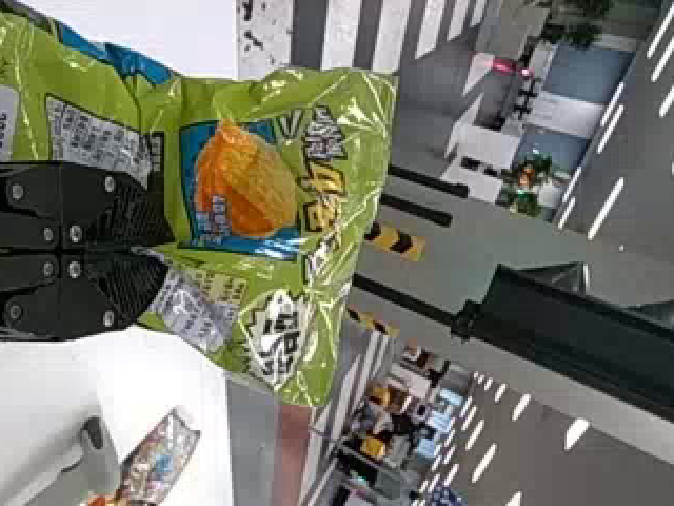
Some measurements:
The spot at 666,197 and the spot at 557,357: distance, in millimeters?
It's about 5009 mm.
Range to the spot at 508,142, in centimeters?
710.0 cm, roughly.
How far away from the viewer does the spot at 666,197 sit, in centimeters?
The depth is 546.9 cm.
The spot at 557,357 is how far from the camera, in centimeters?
Maybe 161.1 cm.
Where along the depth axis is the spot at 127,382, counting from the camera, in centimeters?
63.4 cm, roughly.
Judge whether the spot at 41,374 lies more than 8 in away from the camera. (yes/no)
Yes.
